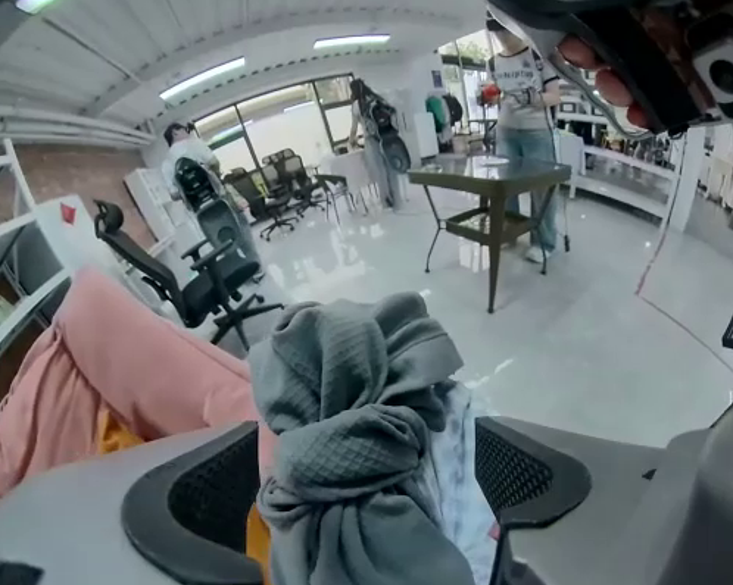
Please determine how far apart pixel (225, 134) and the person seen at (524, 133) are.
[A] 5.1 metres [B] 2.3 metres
[A] 5.1 metres
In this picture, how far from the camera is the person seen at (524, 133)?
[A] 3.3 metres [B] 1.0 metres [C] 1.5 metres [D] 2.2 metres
[B] 1.0 metres
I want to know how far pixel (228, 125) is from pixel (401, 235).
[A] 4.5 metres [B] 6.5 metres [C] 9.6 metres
[A] 4.5 metres
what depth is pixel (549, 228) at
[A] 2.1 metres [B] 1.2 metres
[B] 1.2 metres
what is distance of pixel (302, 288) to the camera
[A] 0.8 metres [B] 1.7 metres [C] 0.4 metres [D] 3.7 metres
[B] 1.7 metres
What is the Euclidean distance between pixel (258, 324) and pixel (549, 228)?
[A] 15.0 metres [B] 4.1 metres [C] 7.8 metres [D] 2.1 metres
[D] 2.1 metres
